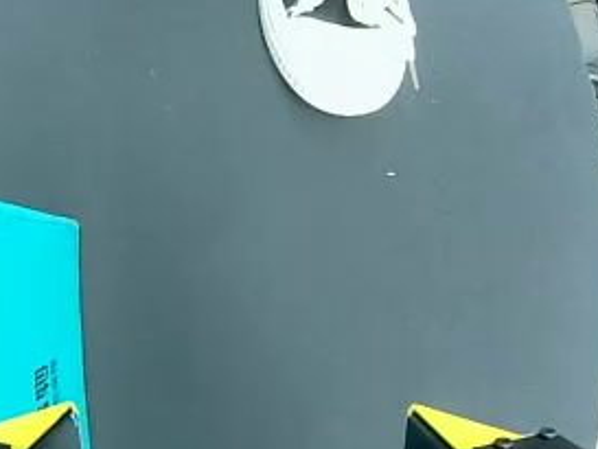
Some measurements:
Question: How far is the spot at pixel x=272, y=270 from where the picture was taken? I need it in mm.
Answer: Approx. 315 millimeters.

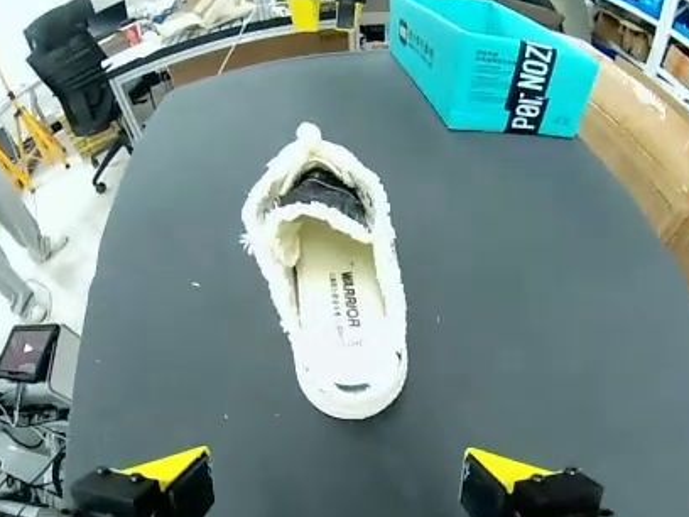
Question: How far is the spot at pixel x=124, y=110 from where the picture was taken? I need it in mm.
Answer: Approx. 1167 millimeters.

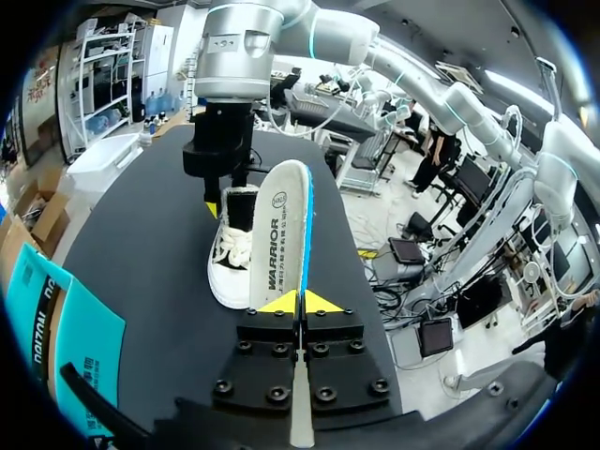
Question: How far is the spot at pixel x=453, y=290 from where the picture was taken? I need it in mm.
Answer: Approx. 913 millimeters.

